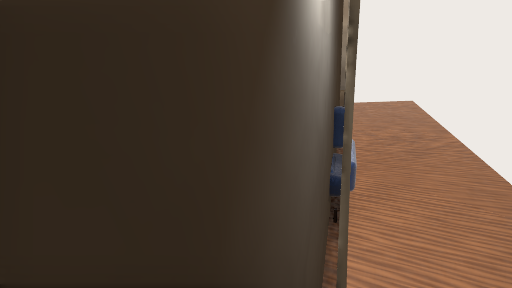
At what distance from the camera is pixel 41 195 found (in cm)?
7.3

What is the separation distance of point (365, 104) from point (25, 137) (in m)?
6.96

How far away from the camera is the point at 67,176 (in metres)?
0.08

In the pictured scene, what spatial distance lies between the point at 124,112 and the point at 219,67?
3.71 inches

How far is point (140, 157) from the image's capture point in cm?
10.9

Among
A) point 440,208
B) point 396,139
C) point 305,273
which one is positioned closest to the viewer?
point 305,273

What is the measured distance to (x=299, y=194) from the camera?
53.4 centimetres

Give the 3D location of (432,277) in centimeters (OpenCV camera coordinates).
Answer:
(132.9, 100.5, 152.6)

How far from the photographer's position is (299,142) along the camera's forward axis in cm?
50.4

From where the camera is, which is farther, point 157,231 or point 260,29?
point 260,29

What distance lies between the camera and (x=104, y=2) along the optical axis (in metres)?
0.09

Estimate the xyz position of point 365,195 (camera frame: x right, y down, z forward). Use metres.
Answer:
(1.317, 0.619, 2.438)

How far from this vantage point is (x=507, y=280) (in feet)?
4.75

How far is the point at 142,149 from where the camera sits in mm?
109

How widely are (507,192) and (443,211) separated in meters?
0.84

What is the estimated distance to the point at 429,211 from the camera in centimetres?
209.9

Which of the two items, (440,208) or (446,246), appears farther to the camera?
(440,208)

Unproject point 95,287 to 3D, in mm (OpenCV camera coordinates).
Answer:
(-72, 64, 91)

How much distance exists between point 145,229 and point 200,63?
115 mm

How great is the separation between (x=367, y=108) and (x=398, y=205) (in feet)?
13.52

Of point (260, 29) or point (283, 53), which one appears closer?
point (260, 29)

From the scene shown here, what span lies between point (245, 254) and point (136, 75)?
218 mm

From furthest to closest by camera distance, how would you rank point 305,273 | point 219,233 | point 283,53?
point 305,273 > point 283,53 > point 219,233
